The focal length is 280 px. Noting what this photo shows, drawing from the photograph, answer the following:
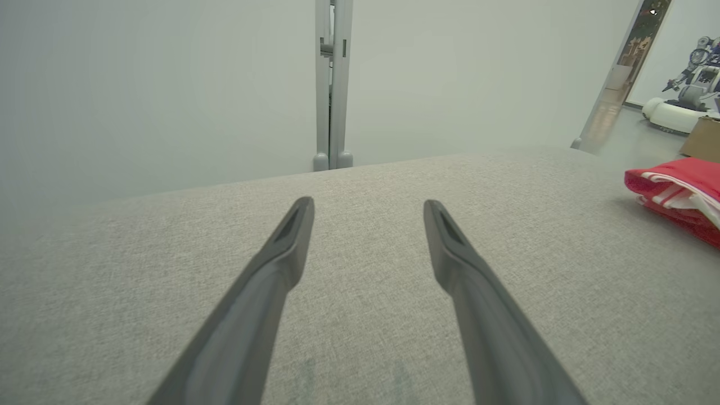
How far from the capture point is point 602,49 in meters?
0.887

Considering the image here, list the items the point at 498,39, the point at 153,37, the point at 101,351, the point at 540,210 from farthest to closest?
the point at 498,39
the point at 153,37
the point at 540,210
the point at 101,351

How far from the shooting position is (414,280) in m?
0.193

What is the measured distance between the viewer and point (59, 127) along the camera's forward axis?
1.515 feet

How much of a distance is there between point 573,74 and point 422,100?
0.587 metres

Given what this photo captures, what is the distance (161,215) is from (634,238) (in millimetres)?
456

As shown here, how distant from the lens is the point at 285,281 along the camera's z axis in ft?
0.255

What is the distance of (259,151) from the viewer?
63.8 centimetres

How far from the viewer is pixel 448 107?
2.564 ft

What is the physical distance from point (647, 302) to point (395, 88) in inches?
24.39

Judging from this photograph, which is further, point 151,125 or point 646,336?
point 151,125

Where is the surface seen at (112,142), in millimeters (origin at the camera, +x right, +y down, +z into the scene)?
(-474, -98, 507)

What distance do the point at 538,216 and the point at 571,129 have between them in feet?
3.358

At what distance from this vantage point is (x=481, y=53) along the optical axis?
73.5cm

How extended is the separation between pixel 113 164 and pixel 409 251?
61.9 cm

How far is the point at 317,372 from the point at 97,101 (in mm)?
611

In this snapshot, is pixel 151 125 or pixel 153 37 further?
pixel 151 125

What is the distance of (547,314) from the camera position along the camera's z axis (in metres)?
0.178

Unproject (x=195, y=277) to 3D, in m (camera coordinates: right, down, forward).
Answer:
(-0.111, 0.057, 0.183)

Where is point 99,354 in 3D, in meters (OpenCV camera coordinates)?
(-0.136, 0.084, 0.135)

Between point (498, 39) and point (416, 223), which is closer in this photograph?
point (416, 223)

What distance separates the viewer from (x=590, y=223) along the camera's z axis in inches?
10.94

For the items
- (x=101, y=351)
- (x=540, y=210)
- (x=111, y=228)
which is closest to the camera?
(x=101, y=351)
